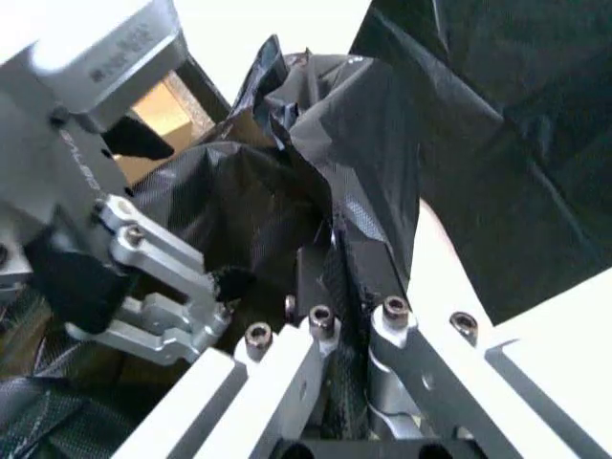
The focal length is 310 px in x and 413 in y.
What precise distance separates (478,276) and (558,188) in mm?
107

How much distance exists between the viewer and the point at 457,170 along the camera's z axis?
34.3 centimetres

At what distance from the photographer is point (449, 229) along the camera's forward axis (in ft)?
1.25

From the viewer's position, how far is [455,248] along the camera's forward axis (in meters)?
0.38

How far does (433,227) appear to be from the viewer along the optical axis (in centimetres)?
39.8

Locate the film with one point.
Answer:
[316, 191]

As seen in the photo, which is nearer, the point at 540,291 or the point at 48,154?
the point at 48,154

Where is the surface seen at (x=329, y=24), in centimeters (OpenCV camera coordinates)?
(3.4, -19.7, 39.5)

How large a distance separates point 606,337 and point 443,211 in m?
0.19

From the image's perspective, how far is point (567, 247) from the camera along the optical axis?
0.968ft

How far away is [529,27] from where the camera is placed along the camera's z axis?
257mm

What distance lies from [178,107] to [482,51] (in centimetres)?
43.1

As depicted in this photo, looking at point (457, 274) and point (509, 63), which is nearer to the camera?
point (509, 63)

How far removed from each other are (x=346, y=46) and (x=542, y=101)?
21.8 centimetres

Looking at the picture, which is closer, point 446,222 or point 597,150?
point 597,150

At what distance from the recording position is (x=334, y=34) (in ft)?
1.30

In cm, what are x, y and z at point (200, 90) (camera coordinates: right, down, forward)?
(-19.4, -19.9, 58.7)

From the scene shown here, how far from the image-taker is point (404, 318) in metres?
0.09
